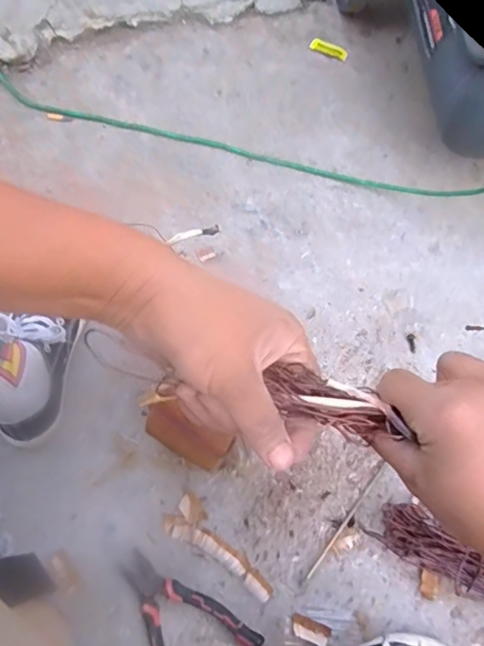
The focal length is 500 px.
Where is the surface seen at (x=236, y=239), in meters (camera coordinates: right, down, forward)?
(-0.008, -0.128, 0.763)

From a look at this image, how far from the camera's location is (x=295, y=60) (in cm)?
87.1

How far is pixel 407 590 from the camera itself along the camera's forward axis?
25.16 inches

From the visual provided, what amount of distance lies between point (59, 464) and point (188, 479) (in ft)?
0.55

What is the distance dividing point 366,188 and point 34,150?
523mm

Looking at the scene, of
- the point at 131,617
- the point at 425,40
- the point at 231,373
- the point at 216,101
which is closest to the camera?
the point at 231,373

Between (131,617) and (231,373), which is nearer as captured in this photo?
(231,373)

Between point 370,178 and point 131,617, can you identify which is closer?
point 131,617

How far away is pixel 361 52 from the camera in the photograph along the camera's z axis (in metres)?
0.89

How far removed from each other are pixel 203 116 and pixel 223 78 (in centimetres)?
8.0

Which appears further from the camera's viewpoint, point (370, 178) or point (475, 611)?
point (370, 178)

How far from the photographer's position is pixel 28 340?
0.59m

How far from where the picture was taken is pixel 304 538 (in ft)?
2.12

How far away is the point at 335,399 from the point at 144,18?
0.83 metres

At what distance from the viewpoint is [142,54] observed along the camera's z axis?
84.4 centimetres

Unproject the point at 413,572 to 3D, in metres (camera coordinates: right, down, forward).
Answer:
(0.223, 0.324, 0.645)

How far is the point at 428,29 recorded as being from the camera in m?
0.71

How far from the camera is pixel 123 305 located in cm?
25.1

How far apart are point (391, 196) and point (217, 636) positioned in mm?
678

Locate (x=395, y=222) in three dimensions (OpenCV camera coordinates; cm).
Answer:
(24.5, -16.1, 79.2)

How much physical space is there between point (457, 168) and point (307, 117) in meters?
0.26

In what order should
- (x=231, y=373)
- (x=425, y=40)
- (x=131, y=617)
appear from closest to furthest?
(x=231, y=373)
(x=131, y=617)
(x=425, y=40)

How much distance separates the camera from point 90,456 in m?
0.65
